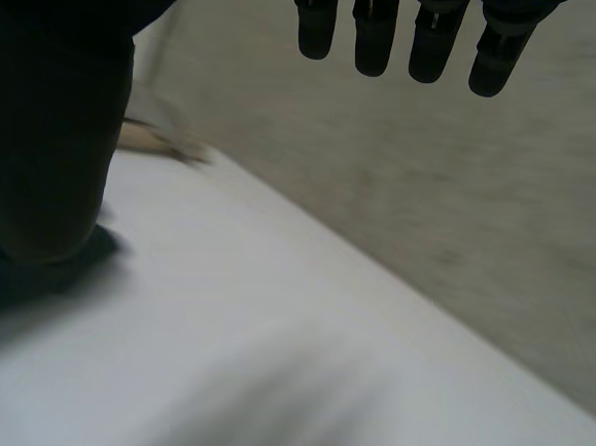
Let me know the depth of point (361, 283). Use centimeters. A rough figure will do. 55
Can you tell me whether point (381, 331) or point (416, 401) is closer to the camera? point (416, 401)
Tell me how far into the scene point (550, 23) sits, measured from the camera. Use centimeters. A rough figure will do. 53
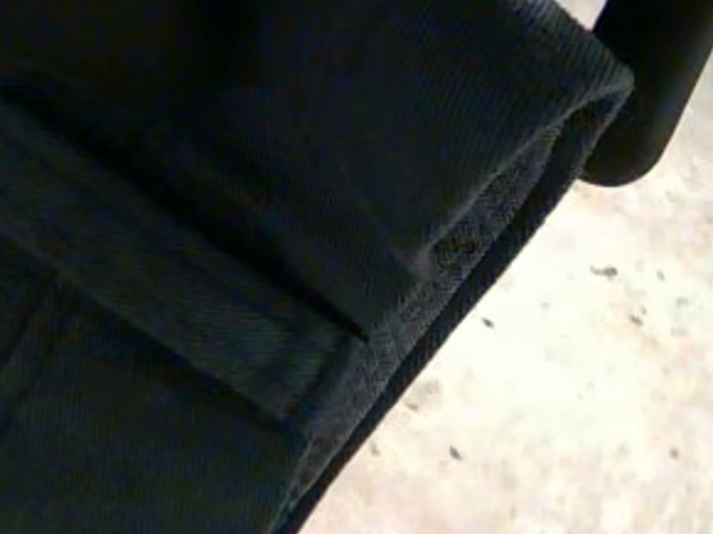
Let me know the depth of point (429, 490). Use centimeters. A rough figure will do. 65
Can you tell me whether point (576, 525) or point (642, 203) is closer to the camera? point (576, 525)
Tell me how far into the scene point (534, 392) sits, measured from the camera. Use centimeters. A rough figure will do. 72
